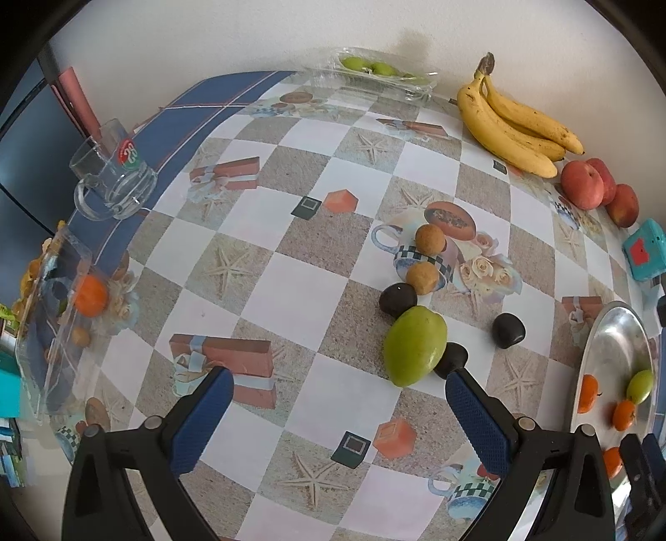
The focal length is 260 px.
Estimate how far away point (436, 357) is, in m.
0.145
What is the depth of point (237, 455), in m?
0.151
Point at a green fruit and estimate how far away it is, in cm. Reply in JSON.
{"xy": [415, 342], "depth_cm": 14.5}
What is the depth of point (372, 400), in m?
0.166
